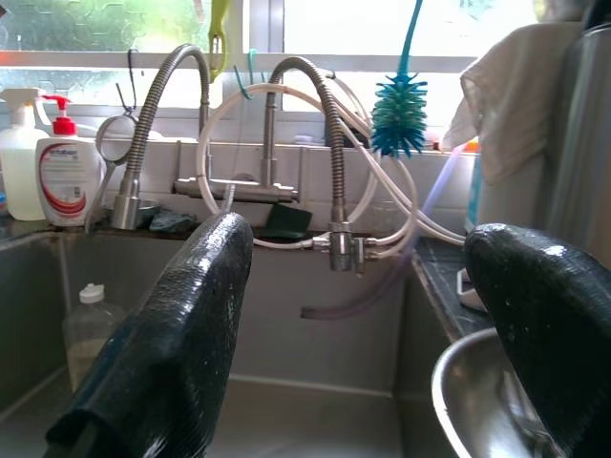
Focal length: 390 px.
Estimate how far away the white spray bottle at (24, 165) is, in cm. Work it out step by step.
Actual size ≈ 19.3 cm
Edges: (24, 88), (24, 219)
Size in pixels = 219 - 88 = 131 px
Depth = focal length * actual size / size in pixels = 390 * 19.3 / 131 = 57.5 cm
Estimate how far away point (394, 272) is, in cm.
50.1
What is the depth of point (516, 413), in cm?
19.1
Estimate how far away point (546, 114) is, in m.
0.372
